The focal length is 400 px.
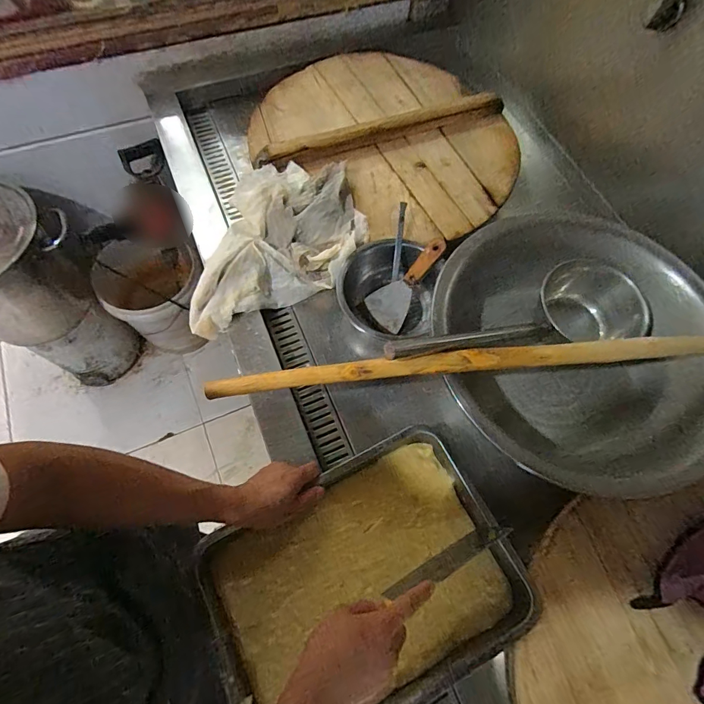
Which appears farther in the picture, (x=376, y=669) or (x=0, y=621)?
(x=376, y=669)

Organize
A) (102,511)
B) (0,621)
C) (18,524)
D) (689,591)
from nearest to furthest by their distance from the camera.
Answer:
(0,621) < (18,524) < (102,511) < (689,591)

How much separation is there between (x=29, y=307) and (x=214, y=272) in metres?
0.646

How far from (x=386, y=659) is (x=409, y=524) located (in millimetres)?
199

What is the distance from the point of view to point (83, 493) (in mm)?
403

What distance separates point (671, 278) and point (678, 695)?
23.55 inches

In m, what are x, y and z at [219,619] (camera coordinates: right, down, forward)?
(-0.167, 0.338, 0.511)

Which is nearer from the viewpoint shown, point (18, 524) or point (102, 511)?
point (18, 524)

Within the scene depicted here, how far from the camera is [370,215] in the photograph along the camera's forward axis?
801 mm

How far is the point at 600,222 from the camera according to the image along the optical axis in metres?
0.727

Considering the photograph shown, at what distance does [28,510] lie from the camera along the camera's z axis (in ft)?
1.220

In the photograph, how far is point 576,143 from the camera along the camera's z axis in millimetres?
1081

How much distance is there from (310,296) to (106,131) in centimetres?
77.2

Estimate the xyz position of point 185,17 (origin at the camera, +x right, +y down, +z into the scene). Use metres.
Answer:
(-0.379, -0.761, 0.921)

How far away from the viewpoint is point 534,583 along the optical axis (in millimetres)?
544

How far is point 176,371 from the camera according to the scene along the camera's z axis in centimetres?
153.3

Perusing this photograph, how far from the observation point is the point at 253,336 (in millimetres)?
701

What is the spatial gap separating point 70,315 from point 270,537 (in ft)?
3.279

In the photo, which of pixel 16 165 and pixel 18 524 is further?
pixel 16 165

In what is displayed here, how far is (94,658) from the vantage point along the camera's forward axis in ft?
1.072

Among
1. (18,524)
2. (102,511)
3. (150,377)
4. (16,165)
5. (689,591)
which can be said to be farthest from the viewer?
(150,377)

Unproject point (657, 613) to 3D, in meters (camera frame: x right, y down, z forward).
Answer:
(0.403, 0.344, 0.533)

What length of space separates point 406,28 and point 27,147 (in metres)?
1.031
